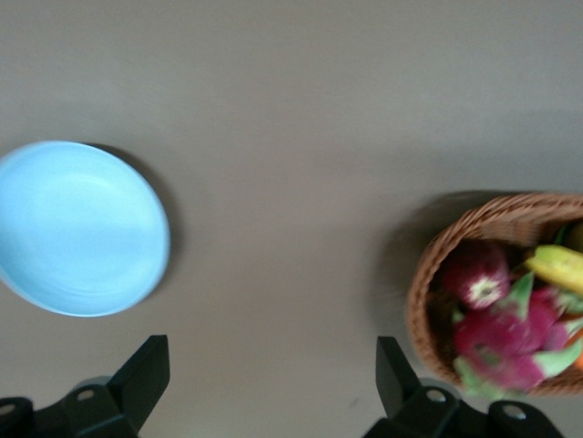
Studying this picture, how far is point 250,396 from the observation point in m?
0.475

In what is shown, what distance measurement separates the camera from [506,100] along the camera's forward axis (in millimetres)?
397

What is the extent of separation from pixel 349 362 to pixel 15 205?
442mm

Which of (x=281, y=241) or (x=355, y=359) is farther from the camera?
(x=355, y=359)

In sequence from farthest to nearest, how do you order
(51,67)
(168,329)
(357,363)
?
1. (357,363)
2. (168,329)
3. (51,67)

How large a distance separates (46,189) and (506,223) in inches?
20.88

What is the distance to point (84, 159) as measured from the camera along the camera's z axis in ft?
1.232

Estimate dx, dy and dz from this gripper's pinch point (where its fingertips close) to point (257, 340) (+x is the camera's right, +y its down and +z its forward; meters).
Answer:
(-0.038, 0.090, 0.291)

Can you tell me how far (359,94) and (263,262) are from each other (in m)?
0.222

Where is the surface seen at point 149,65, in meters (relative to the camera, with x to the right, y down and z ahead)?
(-0.151, -0.165, 0.366)

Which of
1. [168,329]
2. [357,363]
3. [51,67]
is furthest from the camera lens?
[357,363]

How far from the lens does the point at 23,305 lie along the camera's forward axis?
424 millimetres

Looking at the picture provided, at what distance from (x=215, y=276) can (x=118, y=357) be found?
6.62 inches

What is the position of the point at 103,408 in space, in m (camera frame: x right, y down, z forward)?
(-0.053, 0.051, 0.097)

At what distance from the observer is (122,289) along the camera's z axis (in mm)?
409

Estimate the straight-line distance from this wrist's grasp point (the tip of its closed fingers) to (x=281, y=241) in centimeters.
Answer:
26.3

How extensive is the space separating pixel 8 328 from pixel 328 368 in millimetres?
404

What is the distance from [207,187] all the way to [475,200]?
1.050 feet

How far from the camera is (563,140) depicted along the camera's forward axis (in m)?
0.413

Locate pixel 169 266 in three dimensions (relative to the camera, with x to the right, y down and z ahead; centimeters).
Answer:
(-14.9, 5.3, 42.3)

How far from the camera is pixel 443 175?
41.5 cm

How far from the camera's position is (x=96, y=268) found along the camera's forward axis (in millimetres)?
409

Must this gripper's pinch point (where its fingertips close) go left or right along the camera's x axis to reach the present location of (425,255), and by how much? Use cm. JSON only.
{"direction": "right", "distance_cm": 15.4}

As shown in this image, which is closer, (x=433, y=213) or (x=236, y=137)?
(x=236, y=137)

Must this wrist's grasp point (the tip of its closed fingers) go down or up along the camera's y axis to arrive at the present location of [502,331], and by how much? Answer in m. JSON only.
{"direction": "down", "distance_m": 0.049}

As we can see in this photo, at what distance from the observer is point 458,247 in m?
0.385

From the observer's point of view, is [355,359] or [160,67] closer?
[160,67]
